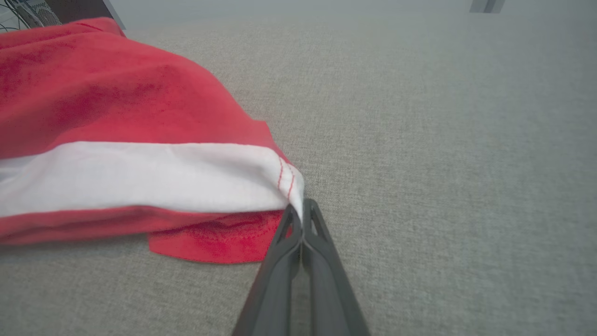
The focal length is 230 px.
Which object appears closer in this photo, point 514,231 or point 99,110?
point 514,231

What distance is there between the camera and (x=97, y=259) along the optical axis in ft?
0.37

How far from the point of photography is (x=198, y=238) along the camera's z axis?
0.11 m

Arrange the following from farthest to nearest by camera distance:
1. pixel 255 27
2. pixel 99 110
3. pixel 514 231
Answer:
1. pixel 255 27
2. pixel 99 110
3. pixel 514 231

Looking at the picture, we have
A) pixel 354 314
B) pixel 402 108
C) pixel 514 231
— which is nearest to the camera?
pixel 354 314

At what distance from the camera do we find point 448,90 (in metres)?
0.15

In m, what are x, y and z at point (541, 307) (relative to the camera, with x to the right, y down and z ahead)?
(0.089, 0.044, 0.080)

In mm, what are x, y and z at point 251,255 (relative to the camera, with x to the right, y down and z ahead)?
(-21, 30, 103)

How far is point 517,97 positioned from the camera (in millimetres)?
142

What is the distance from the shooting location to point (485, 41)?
0.624 feet

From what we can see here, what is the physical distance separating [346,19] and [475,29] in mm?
125

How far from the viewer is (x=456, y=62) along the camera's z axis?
6.71 inches

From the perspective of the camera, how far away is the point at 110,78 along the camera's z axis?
0.358ft

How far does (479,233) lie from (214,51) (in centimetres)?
25.6

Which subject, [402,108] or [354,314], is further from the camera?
[402,108]

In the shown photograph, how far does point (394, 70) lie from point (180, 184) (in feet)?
0.55

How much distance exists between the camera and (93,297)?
0.10 m

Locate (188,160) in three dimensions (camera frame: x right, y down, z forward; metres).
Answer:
(-0.052, -0.013, 0.107)

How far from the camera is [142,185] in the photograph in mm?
102

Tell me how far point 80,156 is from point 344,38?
22.2cm

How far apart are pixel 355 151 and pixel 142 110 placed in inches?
4.46

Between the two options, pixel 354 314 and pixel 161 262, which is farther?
pixel 161 262

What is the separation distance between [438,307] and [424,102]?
0.391ft
